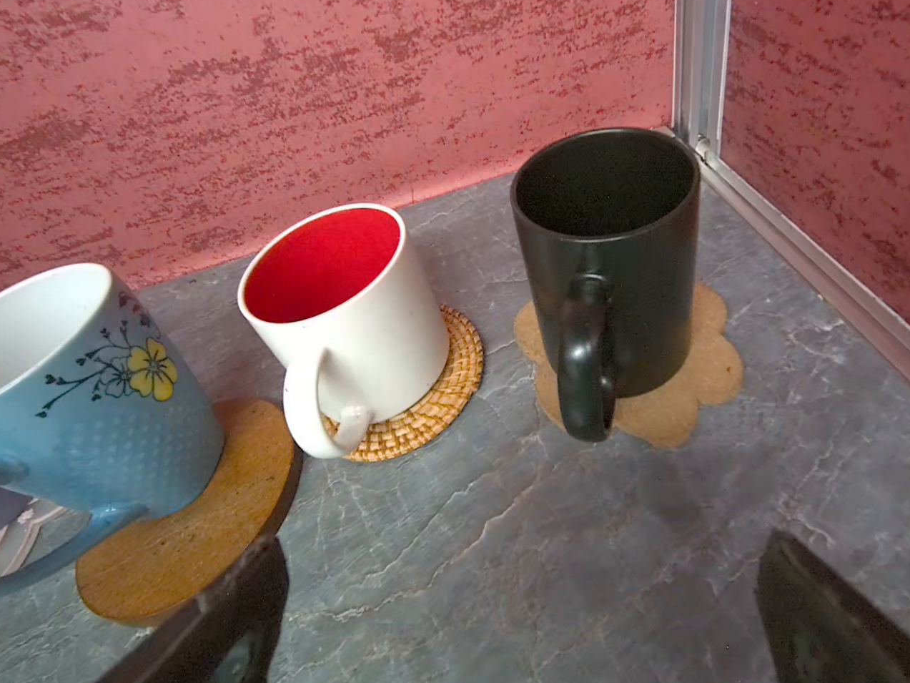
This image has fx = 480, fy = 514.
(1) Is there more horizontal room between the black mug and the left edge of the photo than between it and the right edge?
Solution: yes
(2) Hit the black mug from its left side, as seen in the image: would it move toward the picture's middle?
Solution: no
